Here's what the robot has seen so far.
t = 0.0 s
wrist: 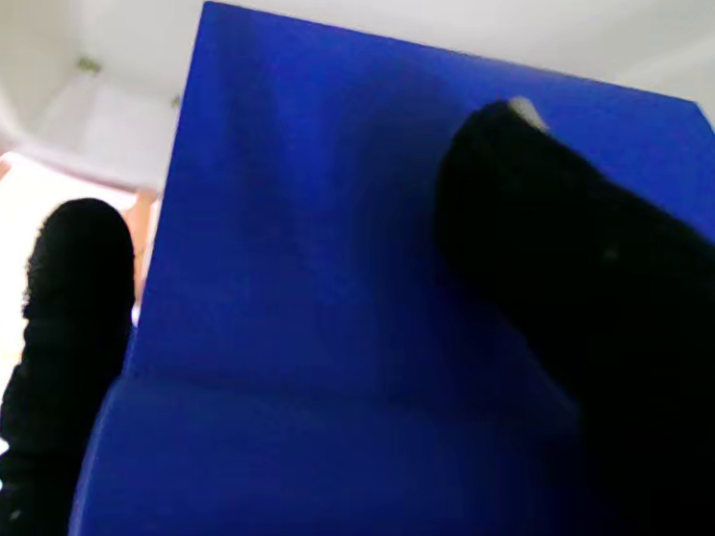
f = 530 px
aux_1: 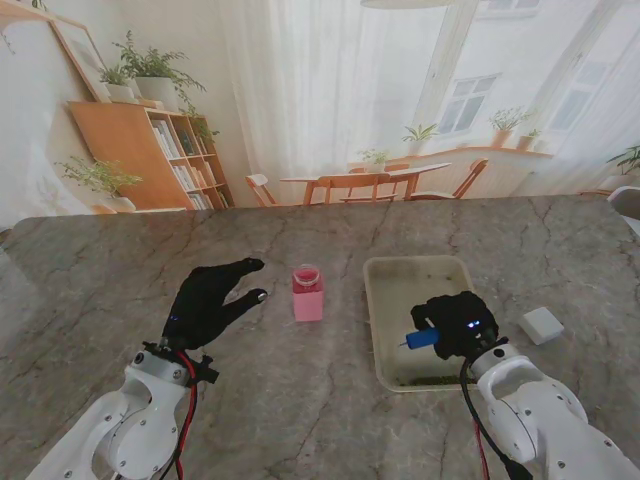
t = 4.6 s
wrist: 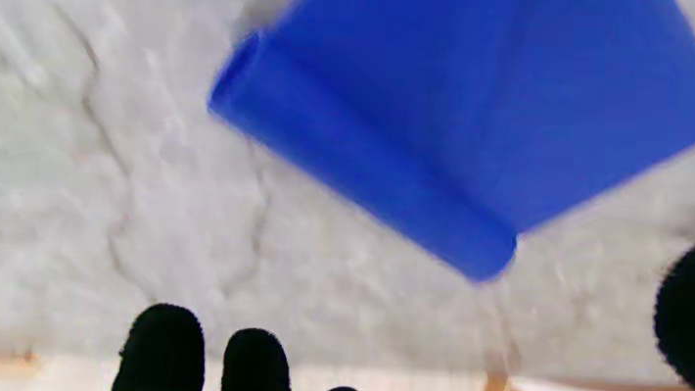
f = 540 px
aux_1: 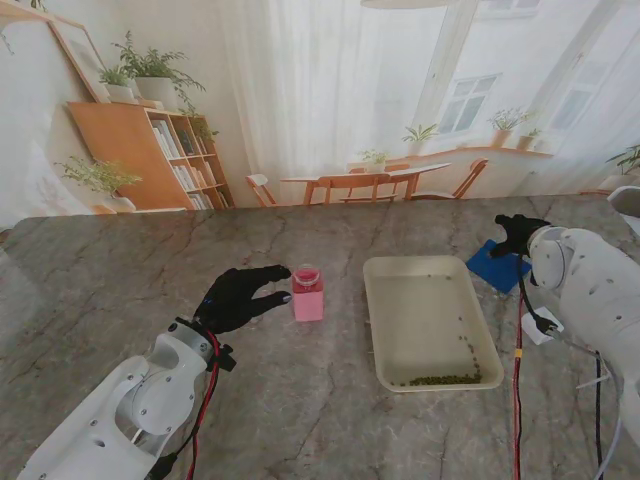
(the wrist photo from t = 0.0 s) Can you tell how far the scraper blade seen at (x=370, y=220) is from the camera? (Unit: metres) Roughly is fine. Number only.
0.09
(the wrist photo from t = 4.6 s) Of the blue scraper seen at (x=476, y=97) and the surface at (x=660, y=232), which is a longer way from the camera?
surface at (x=660, y=232)
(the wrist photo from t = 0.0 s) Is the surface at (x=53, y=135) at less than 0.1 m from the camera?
no
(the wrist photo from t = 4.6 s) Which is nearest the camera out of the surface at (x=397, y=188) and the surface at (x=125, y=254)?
surface at (x=397, y=188)
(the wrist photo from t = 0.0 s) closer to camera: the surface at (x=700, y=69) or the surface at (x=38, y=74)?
surface at (x=700, y=69)
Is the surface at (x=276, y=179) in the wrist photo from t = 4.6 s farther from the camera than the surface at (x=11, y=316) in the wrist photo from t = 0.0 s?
no
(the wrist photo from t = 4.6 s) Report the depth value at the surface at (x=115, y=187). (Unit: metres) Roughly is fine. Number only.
0.22
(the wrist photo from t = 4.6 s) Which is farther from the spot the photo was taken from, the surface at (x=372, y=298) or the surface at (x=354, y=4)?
surface at (x=372, y=298)
